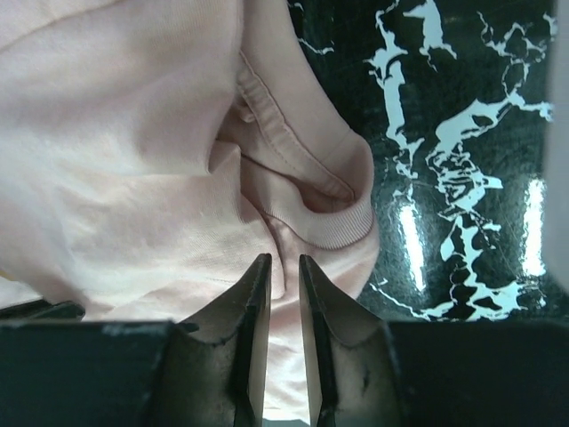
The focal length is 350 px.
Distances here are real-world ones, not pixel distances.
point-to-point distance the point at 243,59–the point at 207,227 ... 7 cm
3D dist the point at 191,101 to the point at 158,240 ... 7 cm
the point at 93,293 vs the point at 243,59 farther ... the point at 93,293
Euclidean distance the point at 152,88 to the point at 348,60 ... 7 cm
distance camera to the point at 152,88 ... 11 cm
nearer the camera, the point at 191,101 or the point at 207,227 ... the point at 191,101
